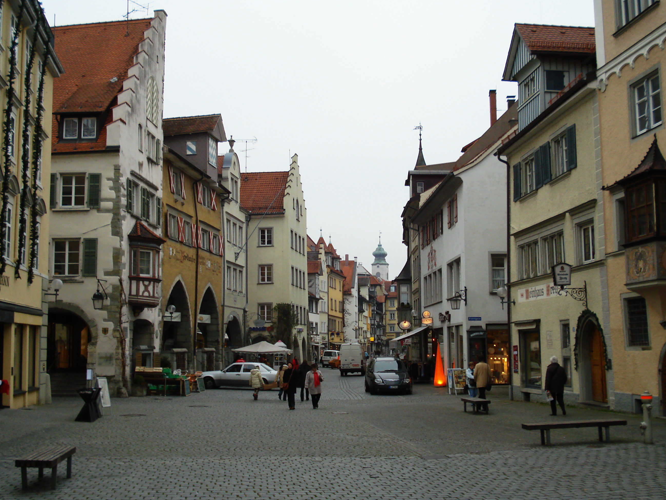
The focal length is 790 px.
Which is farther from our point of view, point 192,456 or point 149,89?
point 149,89

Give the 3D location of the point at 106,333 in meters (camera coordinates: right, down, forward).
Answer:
(-9.11, 3.33, 31.51)

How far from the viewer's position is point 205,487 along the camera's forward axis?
32.7ft

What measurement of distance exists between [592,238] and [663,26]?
254 inches

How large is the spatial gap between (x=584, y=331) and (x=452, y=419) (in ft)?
16.6

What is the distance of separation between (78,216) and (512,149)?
685 inches

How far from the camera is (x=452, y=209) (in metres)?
38.1

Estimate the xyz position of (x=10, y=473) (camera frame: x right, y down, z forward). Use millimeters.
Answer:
(-4589, 3176, 11175)

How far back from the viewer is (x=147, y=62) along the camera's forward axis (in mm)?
36239

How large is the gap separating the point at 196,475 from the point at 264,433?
247 inches

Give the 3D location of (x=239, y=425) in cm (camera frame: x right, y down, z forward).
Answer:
(-226, 425, 1901)

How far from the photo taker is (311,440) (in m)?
15.5

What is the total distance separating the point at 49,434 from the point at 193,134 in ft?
99.4

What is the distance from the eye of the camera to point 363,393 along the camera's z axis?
116 feet

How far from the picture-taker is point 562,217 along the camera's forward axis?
77.0 ft

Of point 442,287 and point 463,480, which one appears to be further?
point 442,287

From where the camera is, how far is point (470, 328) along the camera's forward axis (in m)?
35.0

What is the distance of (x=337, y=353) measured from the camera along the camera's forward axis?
7460 centimetres

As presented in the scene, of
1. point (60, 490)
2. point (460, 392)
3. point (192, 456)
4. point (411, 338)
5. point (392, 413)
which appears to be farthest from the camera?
point (411, 338)

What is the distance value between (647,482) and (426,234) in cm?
3761

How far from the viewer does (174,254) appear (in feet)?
128

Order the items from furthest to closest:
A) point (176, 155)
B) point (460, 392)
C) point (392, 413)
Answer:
1. point (176, 155)
2. point (460, 392)
3. point (392, 413)

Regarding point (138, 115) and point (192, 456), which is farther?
point (138, 115)
